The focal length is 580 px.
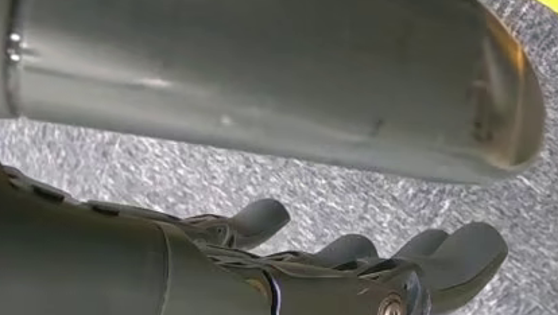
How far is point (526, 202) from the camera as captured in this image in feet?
2.083

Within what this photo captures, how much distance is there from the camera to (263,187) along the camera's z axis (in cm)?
83.0

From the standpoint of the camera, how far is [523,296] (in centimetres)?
67.5

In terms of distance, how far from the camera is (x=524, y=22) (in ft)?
1.870

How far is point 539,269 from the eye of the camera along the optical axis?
653 mm

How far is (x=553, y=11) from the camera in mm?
551
